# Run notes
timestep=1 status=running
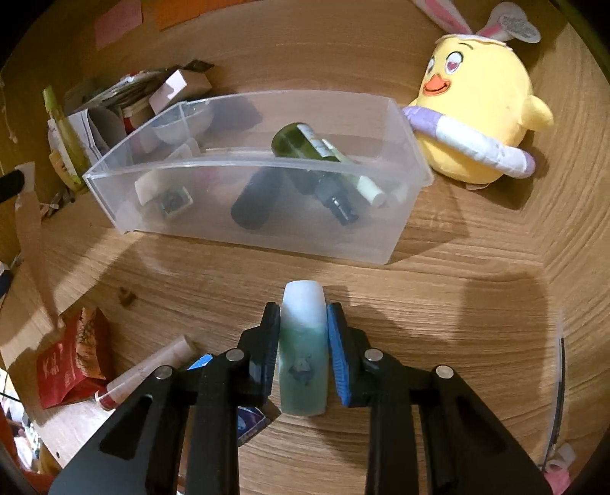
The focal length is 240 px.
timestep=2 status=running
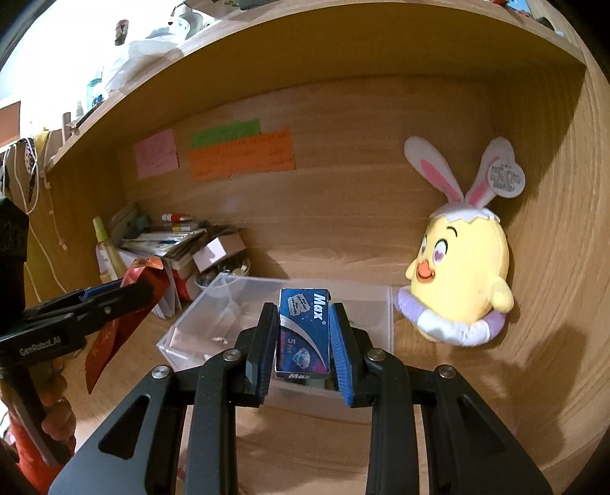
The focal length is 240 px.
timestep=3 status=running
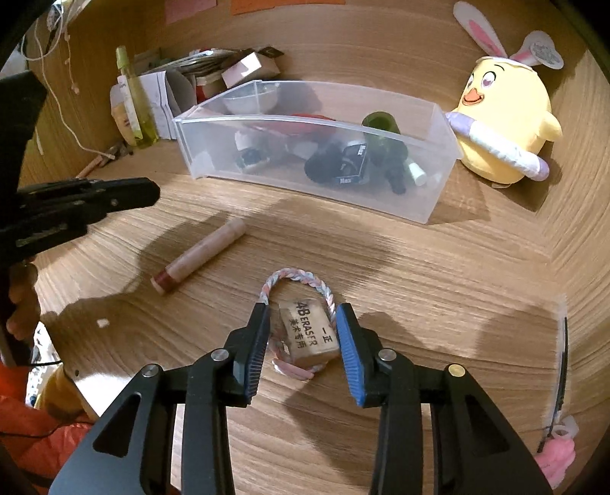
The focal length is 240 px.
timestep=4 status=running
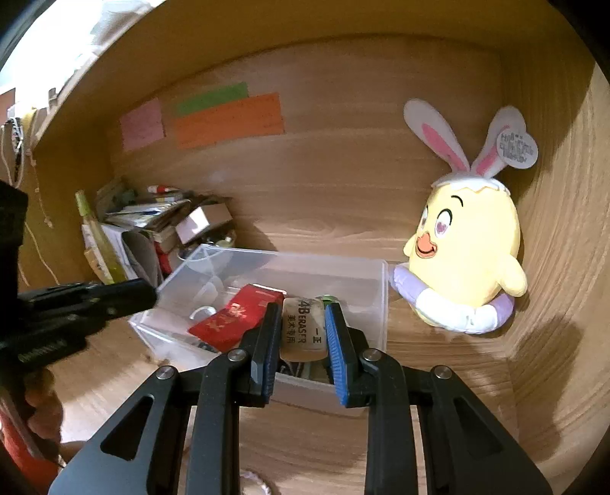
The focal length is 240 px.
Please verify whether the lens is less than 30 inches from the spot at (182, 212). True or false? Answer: true
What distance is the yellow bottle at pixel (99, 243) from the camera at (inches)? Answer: 12.3 inches
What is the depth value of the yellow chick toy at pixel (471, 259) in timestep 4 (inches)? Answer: 6.9 inches
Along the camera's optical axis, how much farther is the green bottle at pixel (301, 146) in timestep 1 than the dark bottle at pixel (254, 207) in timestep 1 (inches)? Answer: 1.4 inches
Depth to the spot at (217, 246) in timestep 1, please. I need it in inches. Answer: 6.9 inches
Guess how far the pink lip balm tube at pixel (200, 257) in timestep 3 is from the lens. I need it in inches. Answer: 6.3 inches
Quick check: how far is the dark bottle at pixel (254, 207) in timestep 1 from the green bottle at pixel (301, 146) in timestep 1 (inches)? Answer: 2.8 inches
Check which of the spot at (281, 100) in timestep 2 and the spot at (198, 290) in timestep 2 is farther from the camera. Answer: the spot at (198, 290) in timestep 2
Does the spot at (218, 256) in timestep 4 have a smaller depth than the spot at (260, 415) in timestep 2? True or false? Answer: false
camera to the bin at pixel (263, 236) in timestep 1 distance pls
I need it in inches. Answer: 6.2 inches
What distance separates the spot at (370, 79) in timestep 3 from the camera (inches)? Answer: 11.6 inches
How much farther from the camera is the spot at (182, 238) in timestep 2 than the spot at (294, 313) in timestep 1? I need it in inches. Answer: 9.7 inches
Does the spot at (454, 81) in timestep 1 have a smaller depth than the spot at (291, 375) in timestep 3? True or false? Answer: false
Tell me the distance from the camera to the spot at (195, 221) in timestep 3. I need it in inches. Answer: 7.8 inches
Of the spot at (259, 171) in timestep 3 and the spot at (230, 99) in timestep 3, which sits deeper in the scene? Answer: the spot at (230, 99) in timestep 3
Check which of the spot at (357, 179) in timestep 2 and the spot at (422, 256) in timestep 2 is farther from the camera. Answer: the spot at (357, 179) in timestep 2
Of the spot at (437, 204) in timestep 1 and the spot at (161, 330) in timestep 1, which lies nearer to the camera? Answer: the spot at (161, 330) in timestep 1
